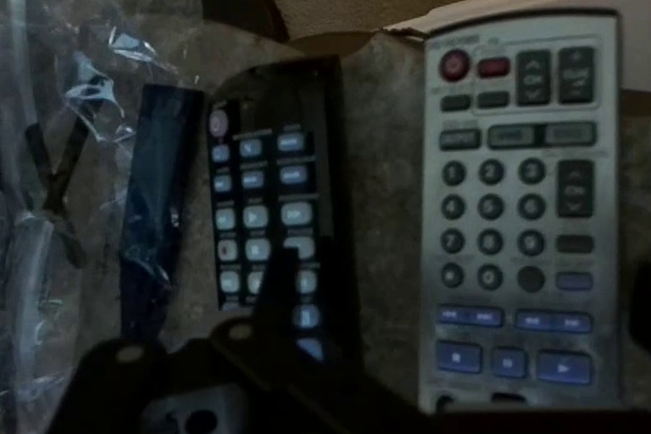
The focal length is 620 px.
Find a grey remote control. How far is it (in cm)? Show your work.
Location: (520, 240)
Opposite edges: (423, 210), (618, 210)
Size in pixels = 618 - 423 = 195 px
Physical size ≈ 5.0 cm
Depth = focal length × physical size / size in pixels = 620 × 5.0 / 195 = 15.9 cm
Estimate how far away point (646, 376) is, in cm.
16.3
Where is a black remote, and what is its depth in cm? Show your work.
Location: (275, 142)
Opposite edges: (213, 217), (348, 207)
Size in pixels = √((348 - 213)² + (217 - 207)²) = 135 px
Physical size ≈ 4.4 cm
Depth = focal length × physical size / size in pixels = 620 × 4.4 / 135 = 20.2 cm
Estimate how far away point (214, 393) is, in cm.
11.1
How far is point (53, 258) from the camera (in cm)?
21.0
